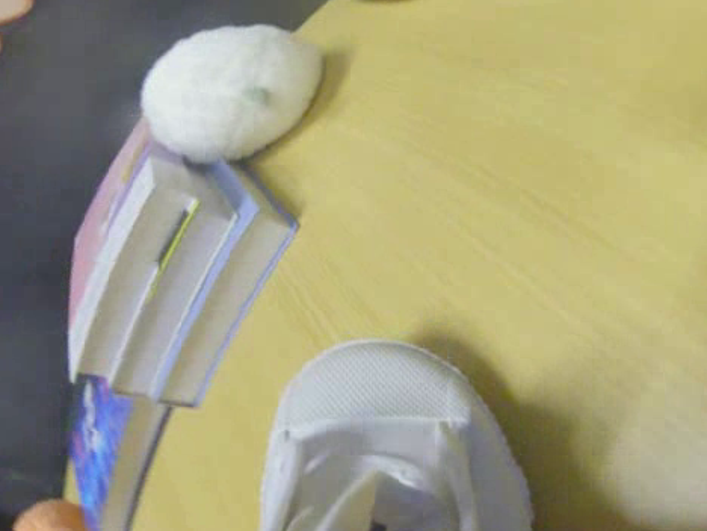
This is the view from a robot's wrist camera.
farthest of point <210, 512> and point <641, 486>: point <210, 512>
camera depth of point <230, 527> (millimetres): 276
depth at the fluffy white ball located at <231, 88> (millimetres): 314
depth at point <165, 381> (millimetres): 330
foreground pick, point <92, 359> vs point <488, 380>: point <488, 380>
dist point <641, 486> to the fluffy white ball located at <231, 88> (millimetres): 342
